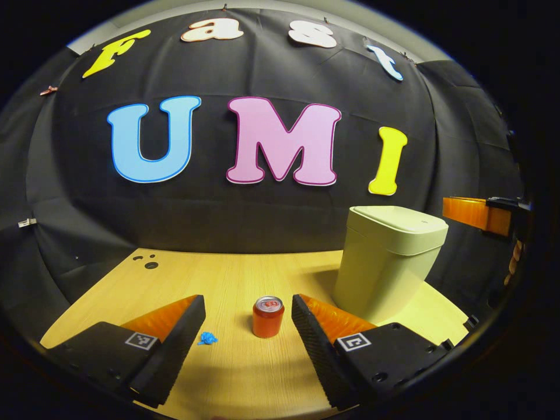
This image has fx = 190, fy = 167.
Looking at this photo, would you say the point at (142, 342) is nearer to the camera than the point at (346, 271)? Reply YES or NO.

YES

Looking at this photo, would you say the point at (401, 243) is nearer to the camera than the point at (336, 294)? Reply YES or NO.

YES

Looking at this photo, would you say the point at (224, 137) is nearer to the camera than the point at (369, 185)? Reply YES or NO.

YES

Say how far the point at (401, 243) is from the point at (336, 294).

My estimate is 282 millimetres.

Tell me the distance from the viewpoint to the point at (319, 116).

Depth: 525 millimetres.

